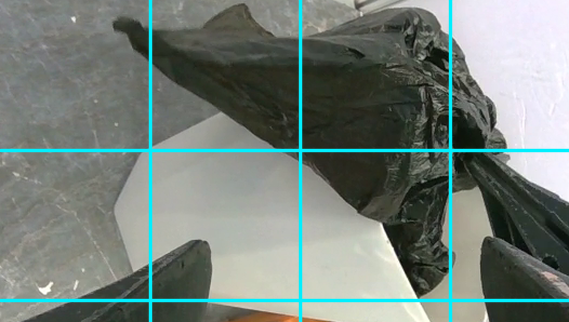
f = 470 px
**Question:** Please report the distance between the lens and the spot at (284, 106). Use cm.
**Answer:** 24.4

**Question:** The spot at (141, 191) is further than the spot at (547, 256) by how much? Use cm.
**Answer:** 17.7

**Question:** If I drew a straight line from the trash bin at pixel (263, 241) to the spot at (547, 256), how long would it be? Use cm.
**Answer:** 17.0

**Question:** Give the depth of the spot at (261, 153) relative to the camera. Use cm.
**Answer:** 30.6

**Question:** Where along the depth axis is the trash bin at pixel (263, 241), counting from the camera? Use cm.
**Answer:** 30.1

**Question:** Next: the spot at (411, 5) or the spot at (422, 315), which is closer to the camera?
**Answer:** spot at (422, 315)

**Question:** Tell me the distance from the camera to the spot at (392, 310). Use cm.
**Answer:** 25.7

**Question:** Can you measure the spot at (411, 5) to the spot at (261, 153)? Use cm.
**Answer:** 65.7

